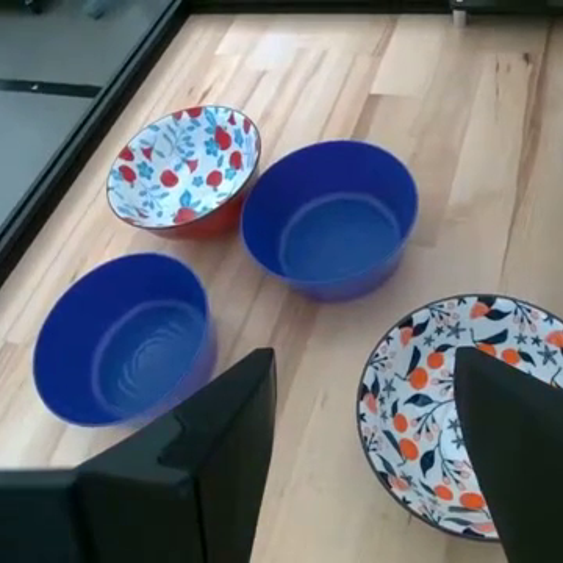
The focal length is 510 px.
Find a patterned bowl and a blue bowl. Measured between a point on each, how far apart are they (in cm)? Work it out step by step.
Patterned bowl: pixel (407, 413), depth ≈ 28.3 cm
Blue bowl: pixel (330, 202), depth ≈ 39.1 cm
Difference in the image plane ≈ 14.2 cm
Depth difference = 39.1 - 28.3 = 10.8 cm
Distance = √(difference in the image plane² + depth difference²) = √(14.2² + 10.8²) = 17.8 cm
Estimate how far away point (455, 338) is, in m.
0.285
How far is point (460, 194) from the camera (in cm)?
37.4
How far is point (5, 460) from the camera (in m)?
0.339
